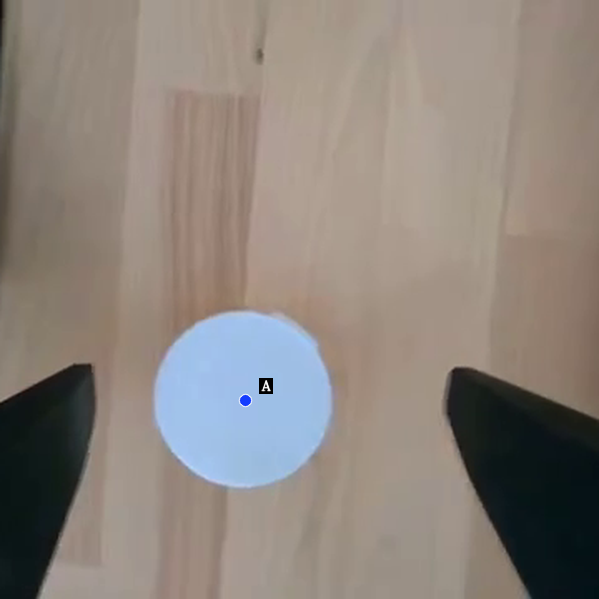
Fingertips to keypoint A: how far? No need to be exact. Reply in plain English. Something like 3cm.
